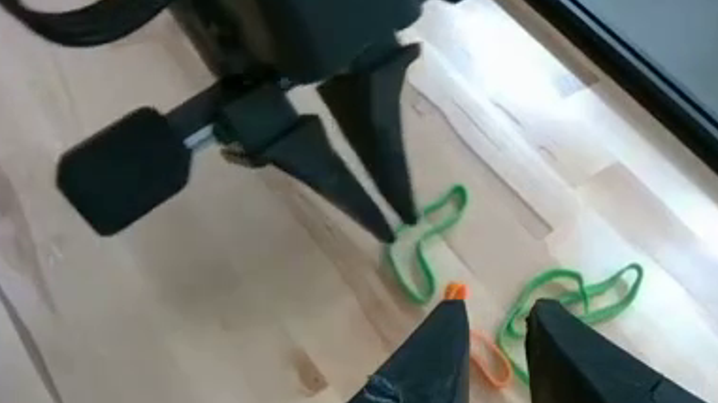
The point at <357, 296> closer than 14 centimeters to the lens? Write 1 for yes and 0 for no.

0

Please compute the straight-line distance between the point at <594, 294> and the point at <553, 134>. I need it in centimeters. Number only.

10.9

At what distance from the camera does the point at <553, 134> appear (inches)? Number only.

14.1

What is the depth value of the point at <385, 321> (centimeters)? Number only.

27.6

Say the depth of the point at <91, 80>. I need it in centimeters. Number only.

34.2

